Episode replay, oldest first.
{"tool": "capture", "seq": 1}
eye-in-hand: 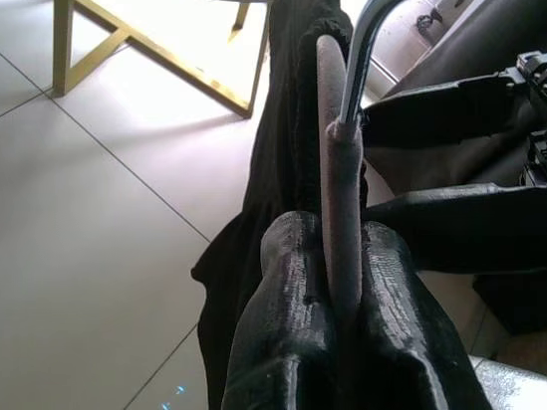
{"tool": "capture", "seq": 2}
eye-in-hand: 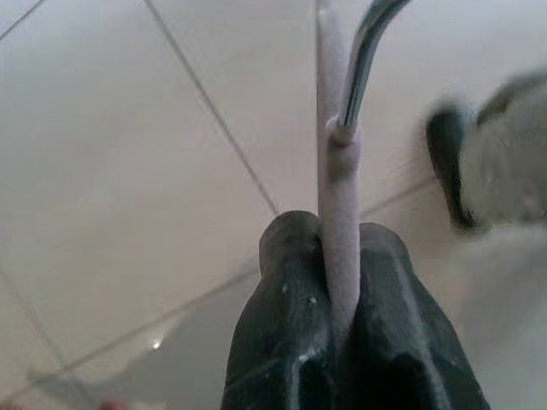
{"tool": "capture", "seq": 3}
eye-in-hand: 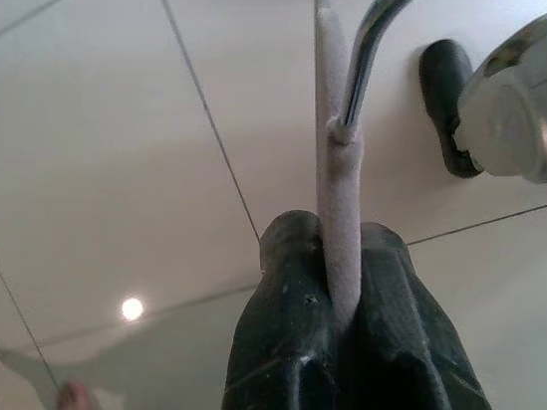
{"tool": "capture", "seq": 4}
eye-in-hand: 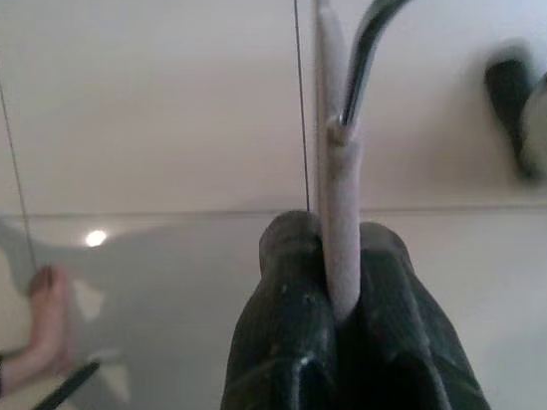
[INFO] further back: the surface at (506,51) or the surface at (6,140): surface at (6,140)
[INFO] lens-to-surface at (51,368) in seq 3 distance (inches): 36.8
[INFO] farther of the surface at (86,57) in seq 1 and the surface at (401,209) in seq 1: surface at (86,57) in seq 1
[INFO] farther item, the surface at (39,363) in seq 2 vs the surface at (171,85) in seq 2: surface at (39,363) in seq 2
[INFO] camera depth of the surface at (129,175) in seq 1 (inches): 35.4
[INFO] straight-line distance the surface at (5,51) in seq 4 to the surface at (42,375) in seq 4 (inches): 25.3
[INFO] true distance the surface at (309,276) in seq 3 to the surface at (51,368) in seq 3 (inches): 41.9
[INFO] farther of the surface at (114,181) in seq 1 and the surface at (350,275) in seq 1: surface at (114,181) in seq 1
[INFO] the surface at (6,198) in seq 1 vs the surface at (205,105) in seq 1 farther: surface at (205,105) in seq 1
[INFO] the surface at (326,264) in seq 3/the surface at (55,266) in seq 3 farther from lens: surface at (55,266) in seq 3
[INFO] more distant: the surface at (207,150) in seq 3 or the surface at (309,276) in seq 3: surface at (207,150) in seq 3
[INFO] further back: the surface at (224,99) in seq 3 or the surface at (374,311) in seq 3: surface at (224,99) in seq 3
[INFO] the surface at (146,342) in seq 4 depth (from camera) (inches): 32.3
